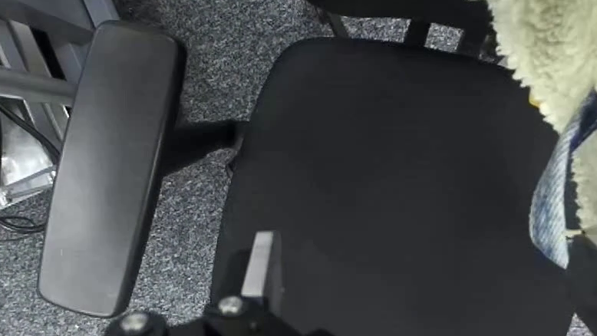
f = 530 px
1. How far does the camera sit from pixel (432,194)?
64.9 centimeters
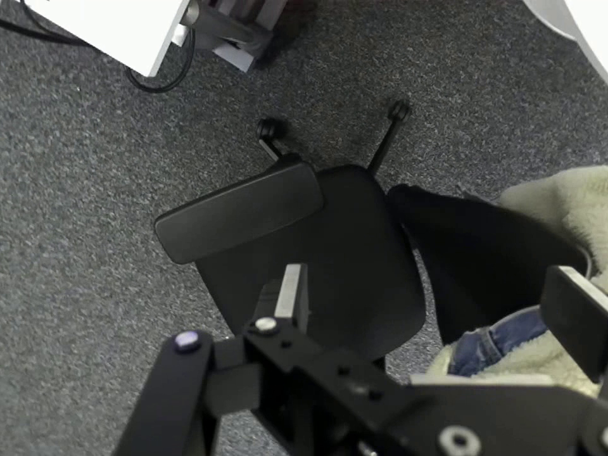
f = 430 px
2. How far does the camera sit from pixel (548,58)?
116.7 centimeters
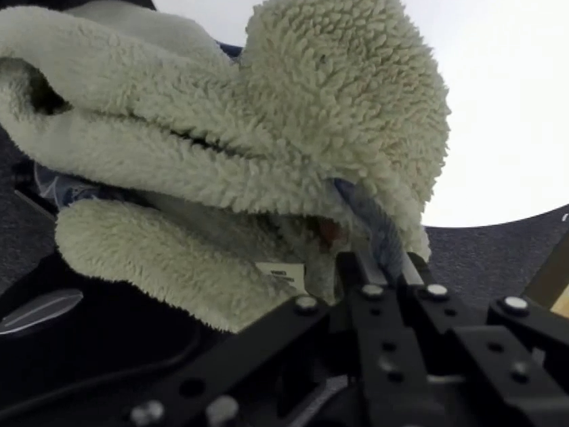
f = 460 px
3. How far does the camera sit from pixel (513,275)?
196.7 centimeters
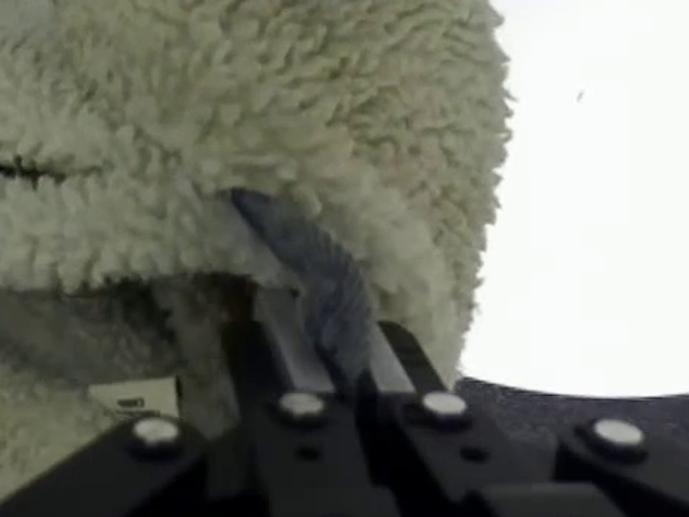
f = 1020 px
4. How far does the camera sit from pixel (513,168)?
78.2 centimeters
